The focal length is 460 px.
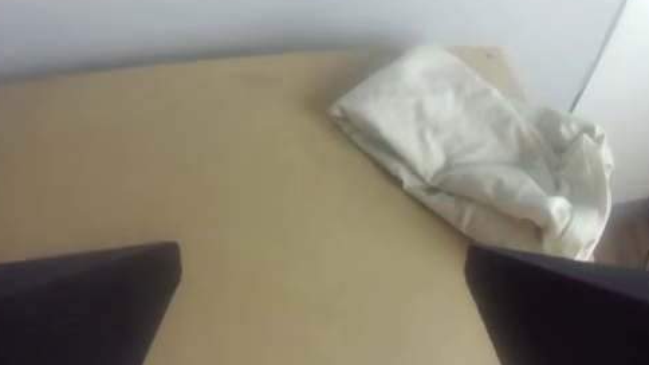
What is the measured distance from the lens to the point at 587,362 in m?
0.062

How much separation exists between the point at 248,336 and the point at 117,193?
0.648ft

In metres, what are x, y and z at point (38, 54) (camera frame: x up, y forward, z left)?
(0.197, 0.623, 0.467)

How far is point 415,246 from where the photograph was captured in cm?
40.1

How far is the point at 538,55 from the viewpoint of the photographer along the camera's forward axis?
72.6cm

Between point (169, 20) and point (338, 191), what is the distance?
15.03 inches

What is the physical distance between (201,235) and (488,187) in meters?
0.256

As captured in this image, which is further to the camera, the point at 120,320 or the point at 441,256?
the point at 441,256

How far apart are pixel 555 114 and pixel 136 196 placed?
428 mm

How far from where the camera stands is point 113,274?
0.257ft

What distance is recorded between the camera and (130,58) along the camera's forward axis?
0.658 meters

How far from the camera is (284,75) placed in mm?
522

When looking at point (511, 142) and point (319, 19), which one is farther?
point (319, 19)

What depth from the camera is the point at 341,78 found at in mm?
518

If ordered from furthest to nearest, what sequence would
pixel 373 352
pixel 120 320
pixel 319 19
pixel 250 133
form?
1. pixel 319 19
2. pixel 250 133
3. pixel 373 352
4. pixel 120 320

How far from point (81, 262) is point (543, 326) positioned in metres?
0.084

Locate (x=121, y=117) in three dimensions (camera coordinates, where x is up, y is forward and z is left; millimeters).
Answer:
(70, 486, 232)

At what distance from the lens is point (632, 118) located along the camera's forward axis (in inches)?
35.46

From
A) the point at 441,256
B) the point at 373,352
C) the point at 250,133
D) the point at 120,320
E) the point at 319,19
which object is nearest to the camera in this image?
the point at 120,320

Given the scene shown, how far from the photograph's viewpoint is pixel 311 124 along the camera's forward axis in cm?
48.0

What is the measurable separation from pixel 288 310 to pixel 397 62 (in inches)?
10.99

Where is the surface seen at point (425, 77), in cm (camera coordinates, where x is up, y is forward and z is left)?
(10.8, 46.1, -10.5)

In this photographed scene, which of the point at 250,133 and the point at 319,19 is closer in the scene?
the point at 250,133
